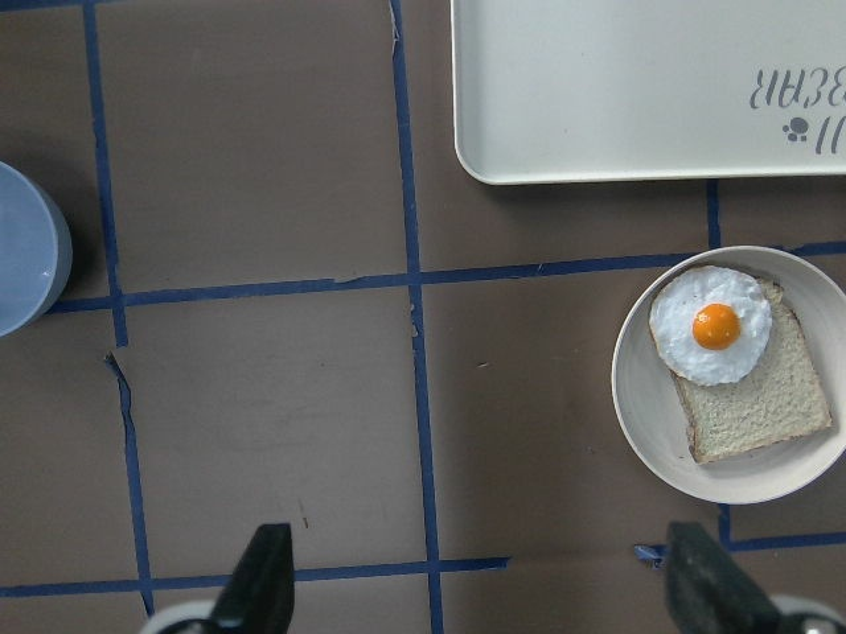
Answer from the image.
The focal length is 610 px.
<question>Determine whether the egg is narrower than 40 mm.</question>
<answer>Nope</answer>
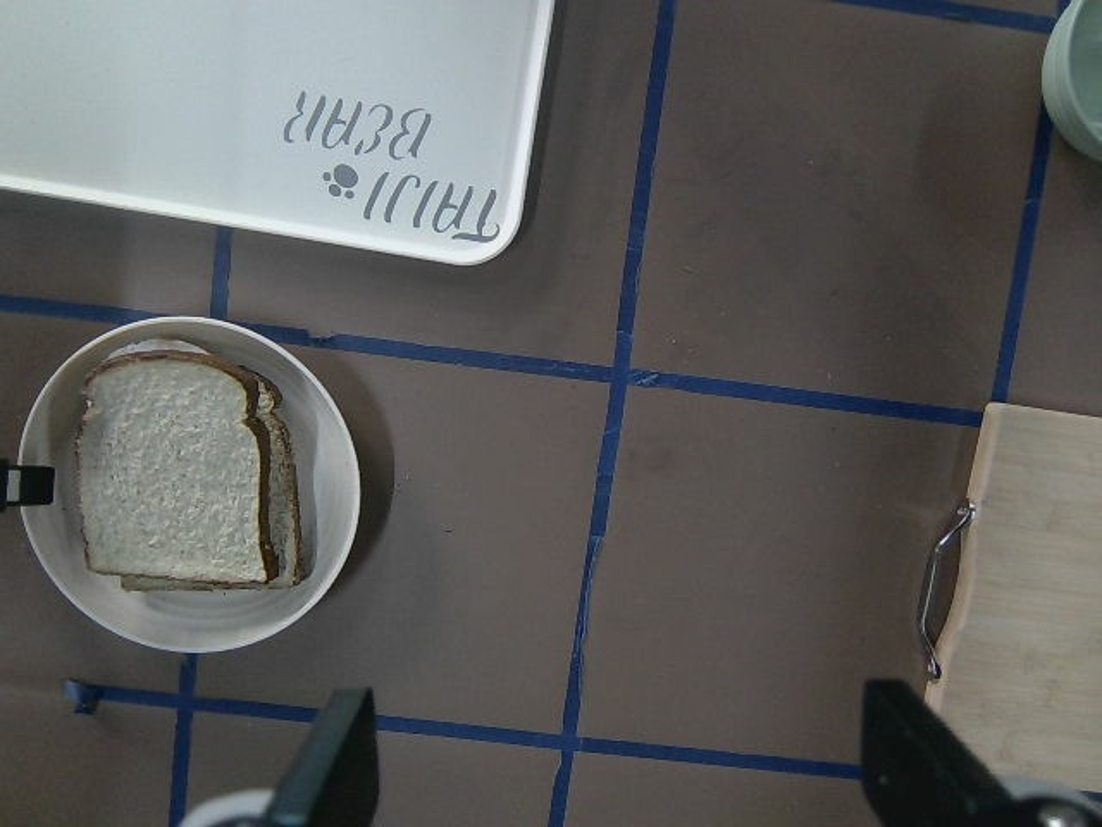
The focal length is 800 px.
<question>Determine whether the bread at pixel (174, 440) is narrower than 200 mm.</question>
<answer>Yep</answer>
